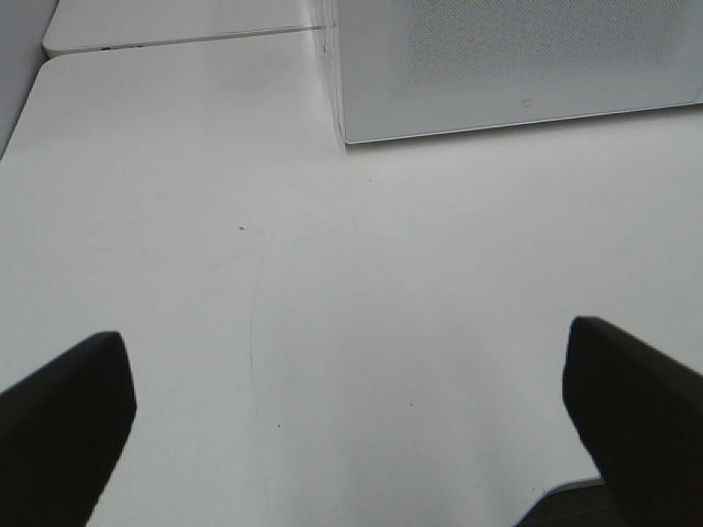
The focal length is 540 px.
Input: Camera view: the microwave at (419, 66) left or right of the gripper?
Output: right
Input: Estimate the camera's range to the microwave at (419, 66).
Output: roughly 461 millimetres
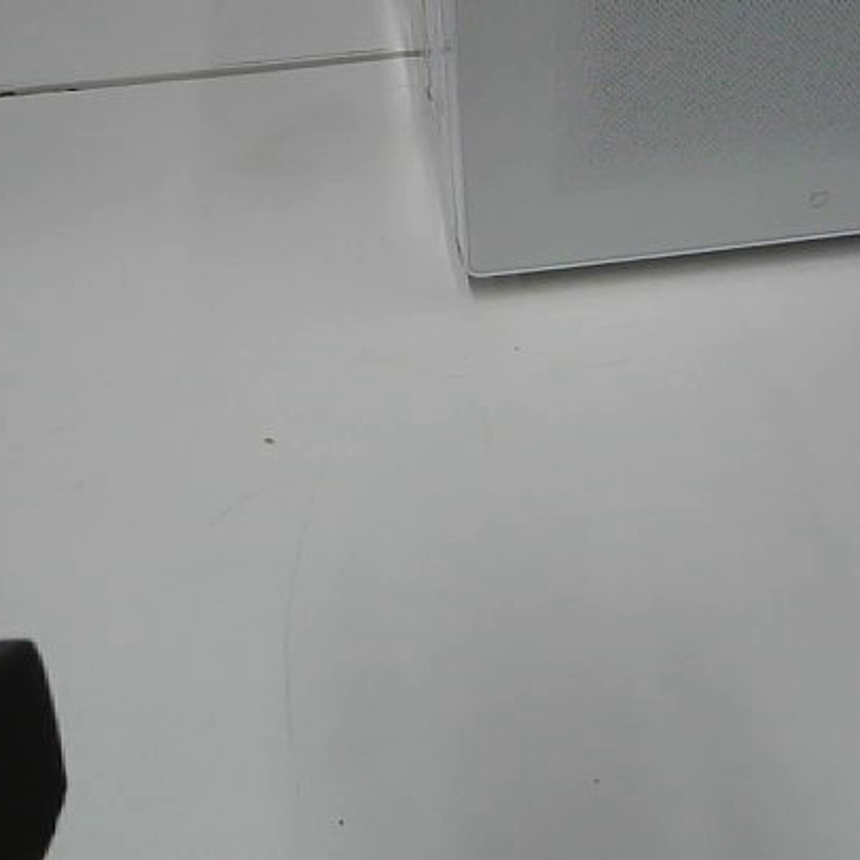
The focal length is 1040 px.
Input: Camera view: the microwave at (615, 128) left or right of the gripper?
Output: right
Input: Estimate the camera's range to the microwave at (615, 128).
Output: roughly 449 millimetres
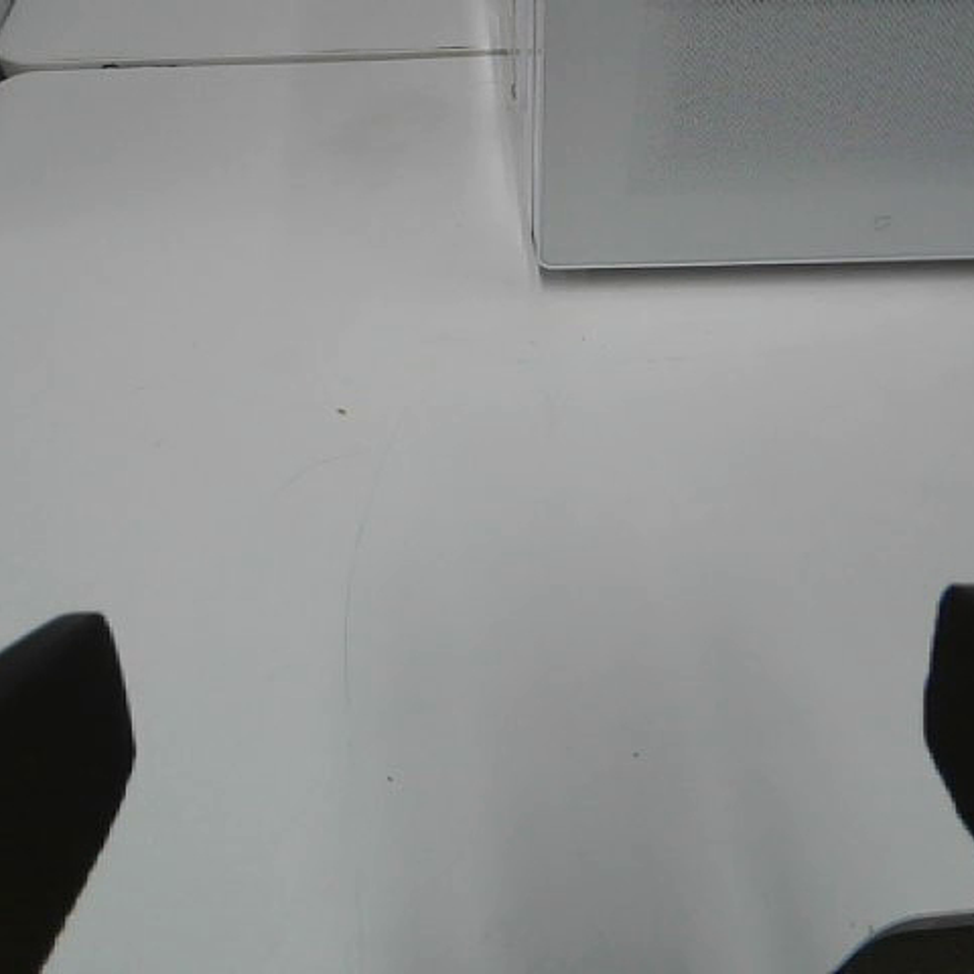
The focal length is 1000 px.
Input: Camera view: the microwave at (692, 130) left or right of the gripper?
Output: right
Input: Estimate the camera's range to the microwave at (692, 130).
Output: roughly 464 millimetres
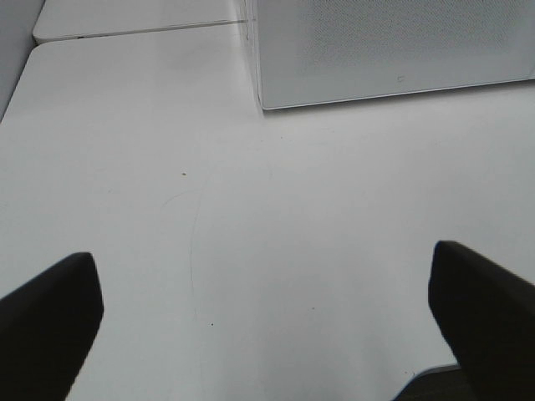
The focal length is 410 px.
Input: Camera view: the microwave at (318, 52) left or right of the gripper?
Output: right
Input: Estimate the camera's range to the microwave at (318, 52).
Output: roughly 451 millimetres
